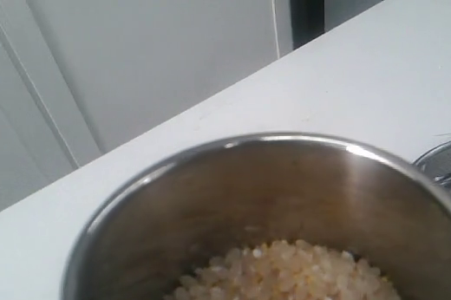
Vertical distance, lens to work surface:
271 millimetres
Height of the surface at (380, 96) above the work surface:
0 millimetres
